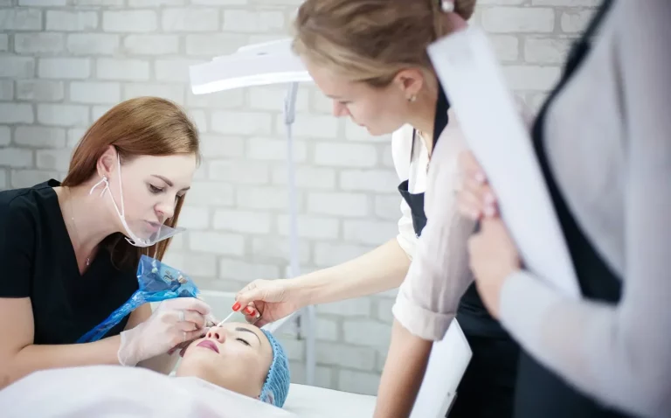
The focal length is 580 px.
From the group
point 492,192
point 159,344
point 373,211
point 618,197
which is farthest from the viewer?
point 373,211

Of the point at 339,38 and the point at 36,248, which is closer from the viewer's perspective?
the point at 339,38

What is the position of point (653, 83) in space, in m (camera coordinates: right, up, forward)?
(0.22, 0.09, 0.41)

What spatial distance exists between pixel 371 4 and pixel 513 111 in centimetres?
19

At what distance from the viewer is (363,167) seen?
1656 mm

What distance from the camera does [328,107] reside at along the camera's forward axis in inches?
66.1

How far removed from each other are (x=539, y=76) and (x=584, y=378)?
1.21 ft

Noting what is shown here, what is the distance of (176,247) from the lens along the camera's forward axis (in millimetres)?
1786

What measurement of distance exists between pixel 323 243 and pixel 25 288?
0.82 m

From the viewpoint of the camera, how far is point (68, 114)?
71.1 inches

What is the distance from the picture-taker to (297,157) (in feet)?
5.60

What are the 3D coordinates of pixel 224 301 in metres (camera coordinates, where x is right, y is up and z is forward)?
(-0.30, -0.25, 1.55)

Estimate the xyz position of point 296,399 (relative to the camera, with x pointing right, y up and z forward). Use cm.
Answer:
(-9, -44, 135)

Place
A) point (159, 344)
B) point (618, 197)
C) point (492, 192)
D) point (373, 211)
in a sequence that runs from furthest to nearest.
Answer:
point (373, 211)
point (159, 344)
point (492, 192)
point (618, 197)

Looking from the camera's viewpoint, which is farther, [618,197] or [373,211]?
[373,211]

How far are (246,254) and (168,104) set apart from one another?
0.67 m

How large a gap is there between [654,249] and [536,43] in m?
0.84

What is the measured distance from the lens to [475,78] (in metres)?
0.55

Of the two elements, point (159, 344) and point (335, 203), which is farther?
point (335, 203)

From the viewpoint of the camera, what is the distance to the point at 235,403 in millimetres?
963

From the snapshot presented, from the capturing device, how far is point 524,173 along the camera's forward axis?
518 millimetres

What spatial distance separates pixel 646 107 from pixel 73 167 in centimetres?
107

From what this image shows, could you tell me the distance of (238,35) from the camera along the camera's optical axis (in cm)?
172
